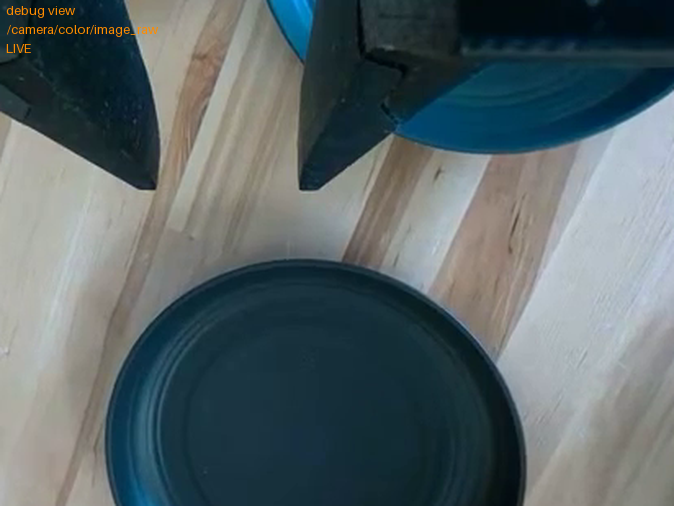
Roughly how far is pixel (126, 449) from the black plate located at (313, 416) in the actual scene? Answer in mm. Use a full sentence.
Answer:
The actual distance between pixel (126, 449) and the black plate located at (313, 416) is close to 96 millimeters.
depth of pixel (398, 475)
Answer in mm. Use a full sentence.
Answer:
Looking through the camera, pixel (398, 475) is about 268 millimeters away.
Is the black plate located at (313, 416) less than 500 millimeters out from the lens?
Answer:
Yep.
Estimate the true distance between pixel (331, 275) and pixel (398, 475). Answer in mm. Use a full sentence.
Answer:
Pixel (331, 275) and pixel (398, 475) are 111 millimeters apart.
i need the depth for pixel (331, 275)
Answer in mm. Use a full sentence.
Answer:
Looking through the camera, pixel (331, 275) is about 237 millimeters away.
